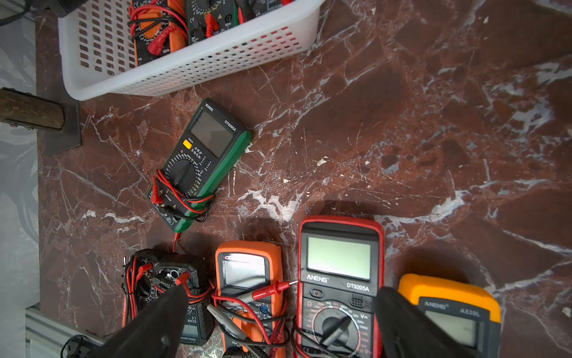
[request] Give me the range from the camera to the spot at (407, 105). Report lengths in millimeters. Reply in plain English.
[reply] The camera is separated from the spot at (407, 105) by 214 millimeters.
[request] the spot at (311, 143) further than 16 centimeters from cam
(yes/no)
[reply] yes
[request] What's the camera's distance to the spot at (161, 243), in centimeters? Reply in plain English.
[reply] Relative to the camera, the spot at (161, 243) sits at a depth of 35 centimeters.
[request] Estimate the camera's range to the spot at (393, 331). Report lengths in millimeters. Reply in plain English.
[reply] The distance from the camera to the spot at (393, 331) is 82 millimeters.
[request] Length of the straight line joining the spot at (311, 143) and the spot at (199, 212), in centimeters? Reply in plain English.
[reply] The distance of the spot at (311, 143) from the spot at (199, 212) is about 18 centimeters.
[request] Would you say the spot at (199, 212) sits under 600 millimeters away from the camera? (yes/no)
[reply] yes
